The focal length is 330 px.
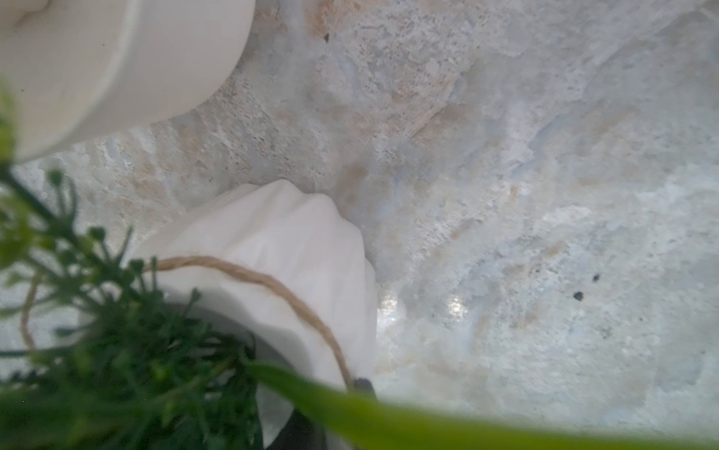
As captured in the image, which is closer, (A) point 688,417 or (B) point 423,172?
(B) point 423,172

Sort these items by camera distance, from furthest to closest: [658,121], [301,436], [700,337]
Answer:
1. [700,337]
2. [658,121]
3. [301,436]

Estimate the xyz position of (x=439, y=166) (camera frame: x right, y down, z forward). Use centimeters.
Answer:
(3.1, -2.2, 13.4)

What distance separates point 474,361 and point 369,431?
10.4 cm

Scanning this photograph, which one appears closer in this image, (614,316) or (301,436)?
(301,436)

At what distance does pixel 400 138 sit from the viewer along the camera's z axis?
0.434ft

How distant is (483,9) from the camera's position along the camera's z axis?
0.12 m

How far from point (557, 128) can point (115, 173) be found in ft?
0.61

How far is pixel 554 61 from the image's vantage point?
0.388ft

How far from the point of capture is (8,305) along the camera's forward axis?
0.17m

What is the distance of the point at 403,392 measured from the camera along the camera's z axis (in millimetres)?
175

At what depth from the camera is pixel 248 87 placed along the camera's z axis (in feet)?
0.43

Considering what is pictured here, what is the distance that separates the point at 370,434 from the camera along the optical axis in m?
0.07

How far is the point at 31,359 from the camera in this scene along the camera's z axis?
0.07m

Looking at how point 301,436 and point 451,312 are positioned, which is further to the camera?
point 451,312

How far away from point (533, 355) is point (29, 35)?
24.6cm

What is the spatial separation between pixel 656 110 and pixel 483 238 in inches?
2.80

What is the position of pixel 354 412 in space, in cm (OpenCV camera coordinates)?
(-0.2, 3.9, 7.7)

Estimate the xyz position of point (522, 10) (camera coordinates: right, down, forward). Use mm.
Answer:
(56, -69, 114)

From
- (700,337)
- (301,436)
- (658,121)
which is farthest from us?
(700,337)

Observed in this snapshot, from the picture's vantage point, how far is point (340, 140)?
0.440 ft

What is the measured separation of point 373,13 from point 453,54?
3.2 cm

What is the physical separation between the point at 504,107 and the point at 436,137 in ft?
0.09
